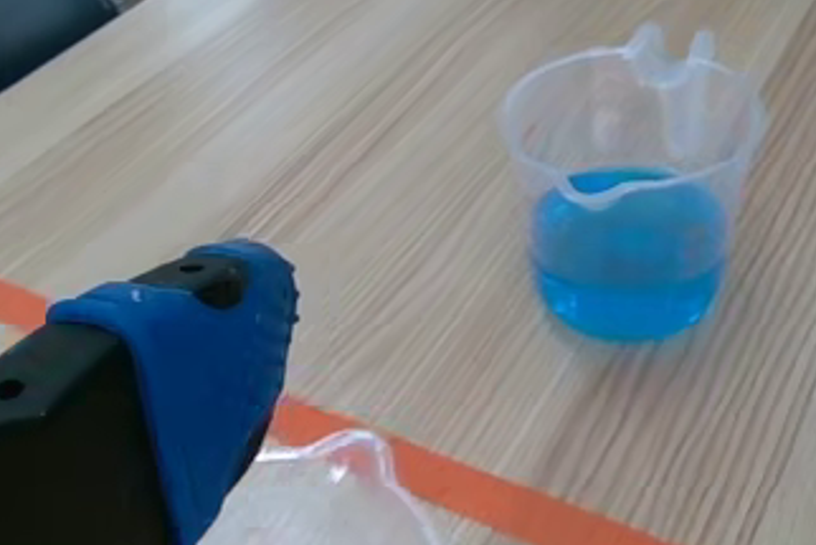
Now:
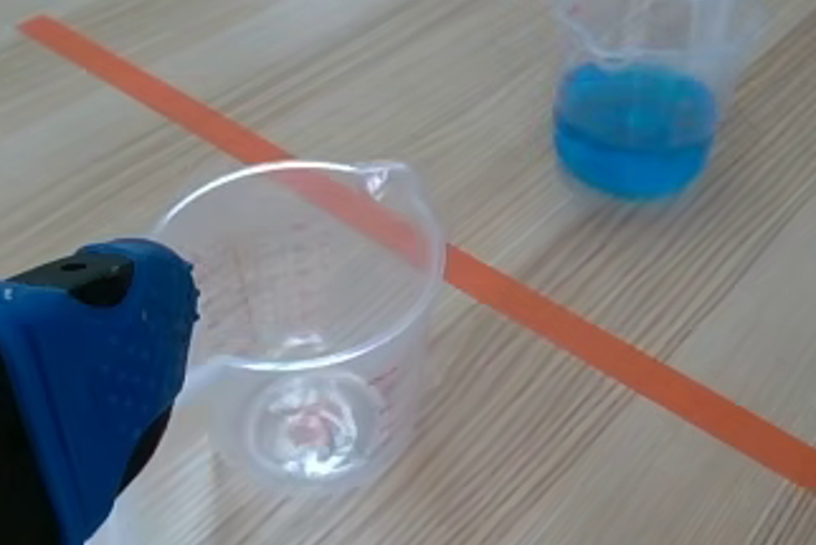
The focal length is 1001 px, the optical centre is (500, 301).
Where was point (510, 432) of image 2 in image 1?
out of view
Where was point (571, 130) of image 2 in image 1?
[556, 277]
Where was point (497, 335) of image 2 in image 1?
out of view
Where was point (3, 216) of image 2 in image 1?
out of view
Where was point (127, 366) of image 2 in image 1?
on the gripper
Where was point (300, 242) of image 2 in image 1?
out of view
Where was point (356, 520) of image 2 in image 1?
out of view
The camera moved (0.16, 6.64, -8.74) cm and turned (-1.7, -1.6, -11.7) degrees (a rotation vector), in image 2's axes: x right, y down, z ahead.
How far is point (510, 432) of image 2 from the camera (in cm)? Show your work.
Match in image 1: out of view, so can't triangulate
Depth by eye ≈ 37.7 cm
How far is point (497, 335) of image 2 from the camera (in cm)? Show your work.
Match in image 1: out of view, so can't triangulate
Depth by eye ≈ 41.2 cm
